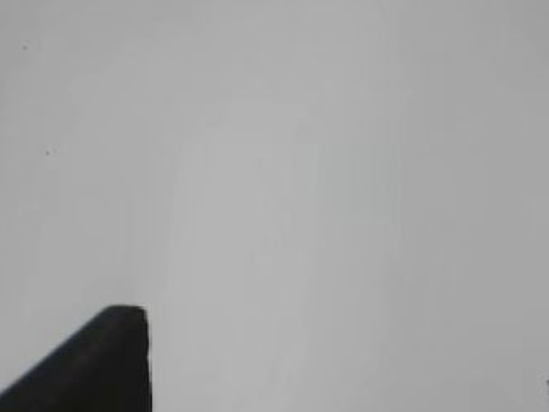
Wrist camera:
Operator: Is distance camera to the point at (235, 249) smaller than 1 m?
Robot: Yes
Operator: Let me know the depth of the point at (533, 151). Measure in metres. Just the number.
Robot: 0.436
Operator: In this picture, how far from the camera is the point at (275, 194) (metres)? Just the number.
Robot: 0.426
